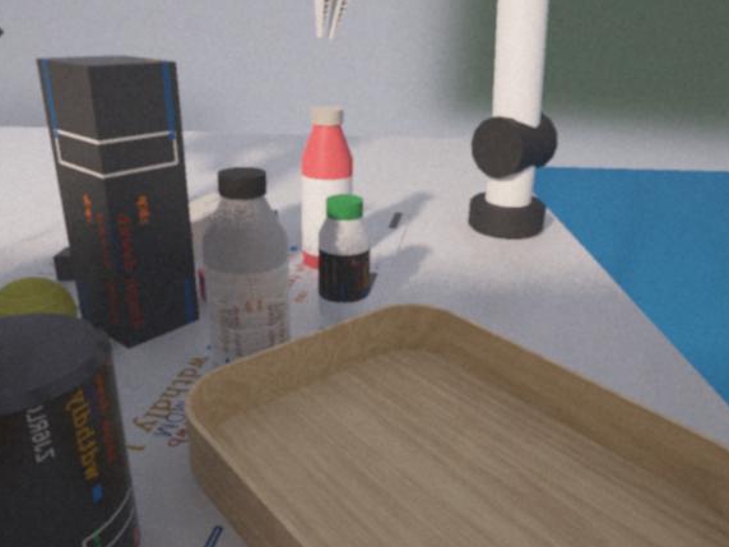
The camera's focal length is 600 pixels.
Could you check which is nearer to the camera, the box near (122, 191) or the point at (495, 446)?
Going with the point at (495, 446).

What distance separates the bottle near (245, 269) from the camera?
That's 0.370m.

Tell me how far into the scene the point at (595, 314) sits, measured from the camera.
Approximately 0.523m.

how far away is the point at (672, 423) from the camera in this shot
0.317m or so.

